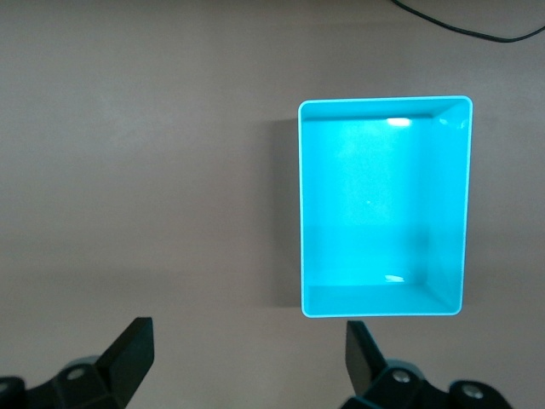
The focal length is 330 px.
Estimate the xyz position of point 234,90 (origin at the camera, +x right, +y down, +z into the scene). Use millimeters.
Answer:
(-67, -194, 554)

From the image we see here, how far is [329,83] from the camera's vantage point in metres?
0.547

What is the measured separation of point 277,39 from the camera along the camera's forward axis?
54.1cm

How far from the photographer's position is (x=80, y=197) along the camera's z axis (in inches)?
23.20

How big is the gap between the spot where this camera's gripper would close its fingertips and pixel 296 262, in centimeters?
43.3

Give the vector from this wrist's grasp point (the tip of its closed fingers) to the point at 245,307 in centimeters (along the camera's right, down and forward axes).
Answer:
(-4.2, 12.7, 44.4)

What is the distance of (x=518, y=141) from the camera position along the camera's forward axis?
0.550m

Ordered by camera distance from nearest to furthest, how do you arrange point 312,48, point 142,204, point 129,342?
point 129,342
point 312,48
point 142,204

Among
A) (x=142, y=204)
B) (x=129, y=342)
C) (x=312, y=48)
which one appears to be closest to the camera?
(x=129, y=342)

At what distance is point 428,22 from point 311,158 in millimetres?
288

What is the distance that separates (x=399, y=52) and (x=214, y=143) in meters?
0.343

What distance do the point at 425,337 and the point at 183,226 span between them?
1.600 feet

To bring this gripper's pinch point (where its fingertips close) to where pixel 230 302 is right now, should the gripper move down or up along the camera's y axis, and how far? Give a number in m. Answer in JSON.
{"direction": "down", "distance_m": 0.118}

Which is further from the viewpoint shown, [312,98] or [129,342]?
[312,98]

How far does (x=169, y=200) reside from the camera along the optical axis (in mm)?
585

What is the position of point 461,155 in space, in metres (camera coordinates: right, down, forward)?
(0.281, -0.075, 0.490)

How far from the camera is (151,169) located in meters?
0.578

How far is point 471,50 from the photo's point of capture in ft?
1.747

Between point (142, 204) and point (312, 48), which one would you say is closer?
point (312, 48)

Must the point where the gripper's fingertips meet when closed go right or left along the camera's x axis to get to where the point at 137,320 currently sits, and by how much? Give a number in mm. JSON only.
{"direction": "left", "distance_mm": 51}

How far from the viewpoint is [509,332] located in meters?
0.597

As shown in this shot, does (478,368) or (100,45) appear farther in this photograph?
(478,368)

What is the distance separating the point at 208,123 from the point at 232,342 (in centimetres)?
40.2

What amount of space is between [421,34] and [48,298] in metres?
0.813

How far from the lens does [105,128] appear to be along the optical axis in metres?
0.570

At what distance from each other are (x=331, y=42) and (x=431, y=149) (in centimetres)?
24.5

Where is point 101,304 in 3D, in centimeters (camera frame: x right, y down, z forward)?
(-32.6, 18.6, 61.7)
